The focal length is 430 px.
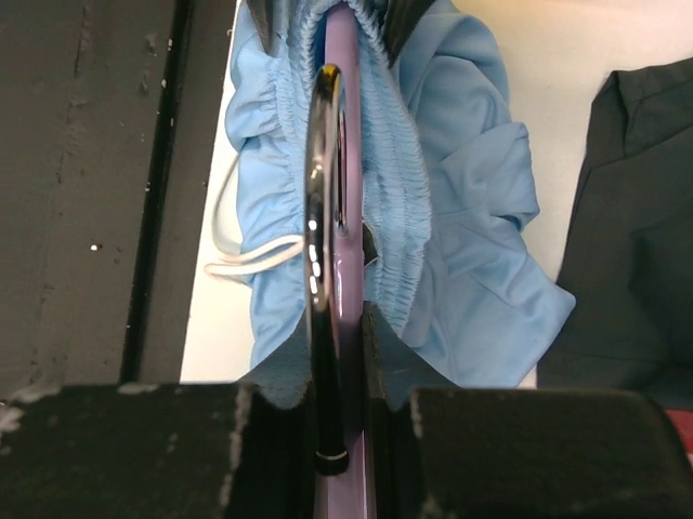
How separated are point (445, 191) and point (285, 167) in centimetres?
11.2

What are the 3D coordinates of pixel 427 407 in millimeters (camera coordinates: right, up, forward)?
(7, -14, 39)

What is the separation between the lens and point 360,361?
0.392 feet

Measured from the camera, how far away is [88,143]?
302 mm

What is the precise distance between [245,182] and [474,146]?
16.2 centimetres

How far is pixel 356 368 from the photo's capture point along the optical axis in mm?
119

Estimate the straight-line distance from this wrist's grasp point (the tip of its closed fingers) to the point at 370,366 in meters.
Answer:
0.059

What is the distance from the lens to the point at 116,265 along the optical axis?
30.8cm

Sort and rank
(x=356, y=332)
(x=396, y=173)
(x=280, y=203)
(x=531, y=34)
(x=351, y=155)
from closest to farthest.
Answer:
1. (x=356, y=332)
2. (x=351, y=155)
3. (x=396, y=173)
4. (x=280, y=203)
5. (x=531, y=34)

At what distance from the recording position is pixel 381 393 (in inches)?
2.88

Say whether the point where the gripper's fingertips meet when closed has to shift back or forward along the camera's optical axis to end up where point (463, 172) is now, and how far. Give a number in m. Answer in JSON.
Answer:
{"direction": "forward", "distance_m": 0.138}

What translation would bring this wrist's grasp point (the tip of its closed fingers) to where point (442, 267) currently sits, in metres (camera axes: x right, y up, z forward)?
(0.067, 0.013, 0.158)

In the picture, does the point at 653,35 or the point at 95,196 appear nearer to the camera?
the point at 95,196

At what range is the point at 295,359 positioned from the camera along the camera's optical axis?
93 millimetres

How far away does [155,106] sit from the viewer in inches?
12.08

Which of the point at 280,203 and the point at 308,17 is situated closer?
the point at 308,17

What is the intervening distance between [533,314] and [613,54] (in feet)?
0.721

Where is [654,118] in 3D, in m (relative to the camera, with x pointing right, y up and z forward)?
(0.244, 0.116, 0.336)

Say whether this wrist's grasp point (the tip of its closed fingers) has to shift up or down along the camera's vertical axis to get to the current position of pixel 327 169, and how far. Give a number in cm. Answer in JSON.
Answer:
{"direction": "up", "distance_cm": 3.6}

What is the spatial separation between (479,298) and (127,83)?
0.306 m

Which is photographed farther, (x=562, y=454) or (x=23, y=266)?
(x=23, y=266)

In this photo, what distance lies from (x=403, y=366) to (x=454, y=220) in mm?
220

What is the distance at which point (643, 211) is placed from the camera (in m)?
0.331

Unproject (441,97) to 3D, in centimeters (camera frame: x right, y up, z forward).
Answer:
(6.4, 11.6, 29.8)

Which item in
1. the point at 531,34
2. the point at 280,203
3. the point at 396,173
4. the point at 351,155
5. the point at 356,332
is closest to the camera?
the point at 356,332

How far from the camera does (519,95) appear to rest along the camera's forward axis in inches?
13.06

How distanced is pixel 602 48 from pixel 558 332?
23.1 cm
